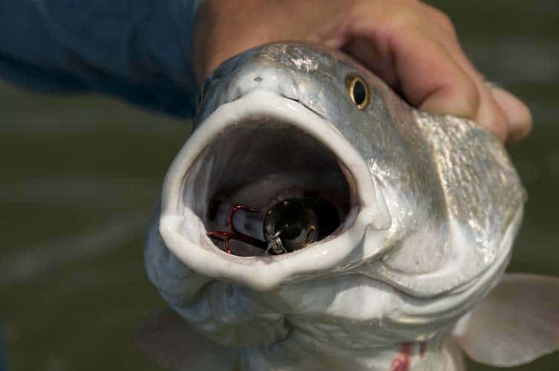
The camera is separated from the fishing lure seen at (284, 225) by 576 mm.
